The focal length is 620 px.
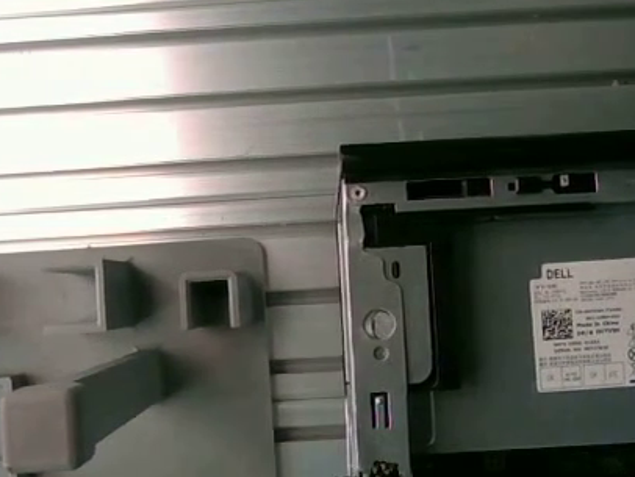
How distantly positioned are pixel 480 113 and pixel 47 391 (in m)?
0.273

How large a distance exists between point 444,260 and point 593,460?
0.211 metres

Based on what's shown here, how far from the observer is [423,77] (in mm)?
367

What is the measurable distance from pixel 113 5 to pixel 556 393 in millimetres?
327

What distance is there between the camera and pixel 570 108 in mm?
364

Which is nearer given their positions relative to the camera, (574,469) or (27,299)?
(574,469)

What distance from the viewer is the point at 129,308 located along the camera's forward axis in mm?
351

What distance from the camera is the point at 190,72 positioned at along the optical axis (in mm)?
371

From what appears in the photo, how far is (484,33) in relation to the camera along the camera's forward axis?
0.368m

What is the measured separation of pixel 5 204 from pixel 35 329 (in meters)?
0.077

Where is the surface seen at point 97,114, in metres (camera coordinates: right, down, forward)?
(-0.130, -0.073, 0.371)

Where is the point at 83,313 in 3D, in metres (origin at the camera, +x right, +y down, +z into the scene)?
(-0.135, 0.044, 0.357)

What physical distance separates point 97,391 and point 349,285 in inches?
4.81

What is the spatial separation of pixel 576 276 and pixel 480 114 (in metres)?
0.183

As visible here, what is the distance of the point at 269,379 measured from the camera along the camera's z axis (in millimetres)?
354

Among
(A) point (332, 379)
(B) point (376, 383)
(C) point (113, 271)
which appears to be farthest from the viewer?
(A) point (332, 379)

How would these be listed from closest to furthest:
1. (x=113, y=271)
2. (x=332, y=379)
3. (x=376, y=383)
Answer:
(x=376, y=383) < (x=113, y=271) < (x=332, y=379)

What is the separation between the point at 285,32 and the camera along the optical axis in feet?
1.218

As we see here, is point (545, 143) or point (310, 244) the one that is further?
point (310, 244)

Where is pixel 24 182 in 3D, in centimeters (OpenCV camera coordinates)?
(-17.4, -3.3, 37.0)

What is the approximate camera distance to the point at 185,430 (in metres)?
0.351

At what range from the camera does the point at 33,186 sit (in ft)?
1.211

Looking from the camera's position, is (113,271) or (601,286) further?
(113,271)
